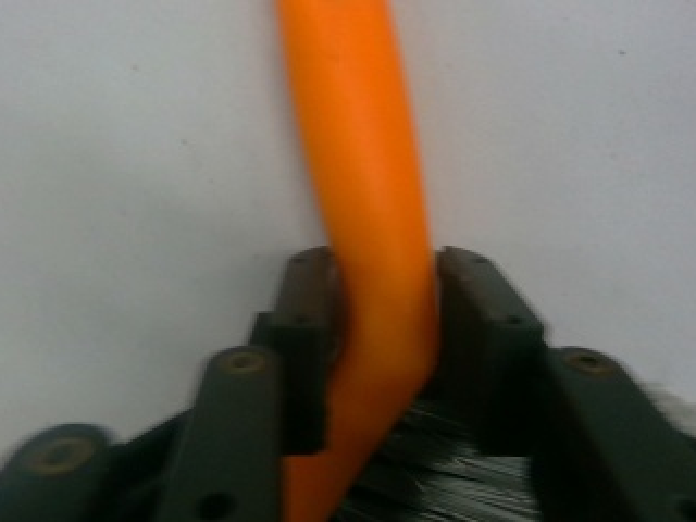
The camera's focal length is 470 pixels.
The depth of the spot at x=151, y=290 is 4.3 inches.
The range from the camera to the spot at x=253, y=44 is 4.3 inches.
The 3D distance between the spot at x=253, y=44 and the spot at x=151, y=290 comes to 2.4 inches.
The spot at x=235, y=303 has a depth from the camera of 4.3 inches.
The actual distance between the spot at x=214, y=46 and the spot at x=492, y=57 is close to 2.5 inches.
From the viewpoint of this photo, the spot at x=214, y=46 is 4.3 inches away.
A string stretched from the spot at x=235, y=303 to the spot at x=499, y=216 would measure 2.5 inches.
